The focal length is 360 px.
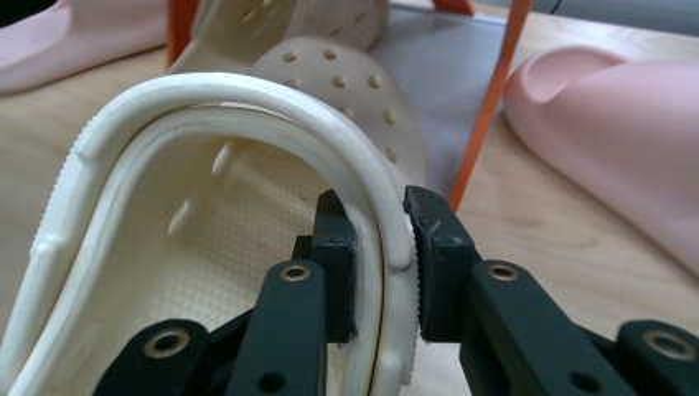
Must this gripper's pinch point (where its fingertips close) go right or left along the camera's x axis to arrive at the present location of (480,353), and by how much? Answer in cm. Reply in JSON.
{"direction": "right", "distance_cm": 1.7}

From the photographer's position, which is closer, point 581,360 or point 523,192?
point 581,360

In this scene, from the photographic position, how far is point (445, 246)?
2.94 inches

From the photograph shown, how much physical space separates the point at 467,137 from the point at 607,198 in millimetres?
95

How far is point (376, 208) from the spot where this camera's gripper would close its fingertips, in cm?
2.7

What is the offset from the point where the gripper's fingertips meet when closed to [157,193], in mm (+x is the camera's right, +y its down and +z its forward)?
(-73, -8, 7)

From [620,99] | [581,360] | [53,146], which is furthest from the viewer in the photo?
[53,146]

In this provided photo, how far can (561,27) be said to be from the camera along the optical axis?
341 mm

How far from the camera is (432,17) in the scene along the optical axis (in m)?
0.353

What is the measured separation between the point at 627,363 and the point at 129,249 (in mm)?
128

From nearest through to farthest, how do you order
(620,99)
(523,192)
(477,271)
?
1. (477,271)
2. (620,99)
3. (523,192)

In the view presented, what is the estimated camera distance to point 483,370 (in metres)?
0.068

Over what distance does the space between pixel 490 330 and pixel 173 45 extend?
29.6cm

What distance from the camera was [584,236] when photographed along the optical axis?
21.9 centimetres

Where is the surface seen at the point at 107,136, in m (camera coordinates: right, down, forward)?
(-0.060, -0.015, 0.089)

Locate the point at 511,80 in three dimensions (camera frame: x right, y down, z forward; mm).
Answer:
(117, -84, 256)

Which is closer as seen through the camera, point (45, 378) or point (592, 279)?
point (45, 378)

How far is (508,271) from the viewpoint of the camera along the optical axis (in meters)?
0.073

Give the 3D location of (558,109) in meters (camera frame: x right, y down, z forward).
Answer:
(0.132, -0.055, 0.224)

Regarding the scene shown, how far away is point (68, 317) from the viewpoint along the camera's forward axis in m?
0.092

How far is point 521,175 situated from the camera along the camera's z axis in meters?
0.248

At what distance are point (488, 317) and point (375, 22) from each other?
312 millimetres

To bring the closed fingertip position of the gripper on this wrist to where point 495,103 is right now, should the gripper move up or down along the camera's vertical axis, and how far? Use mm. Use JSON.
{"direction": "up", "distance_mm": 58}

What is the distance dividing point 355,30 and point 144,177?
9.78 inches

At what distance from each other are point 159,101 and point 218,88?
0.015 metres

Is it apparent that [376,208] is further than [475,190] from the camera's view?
No

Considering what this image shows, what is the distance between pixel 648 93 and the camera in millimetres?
187
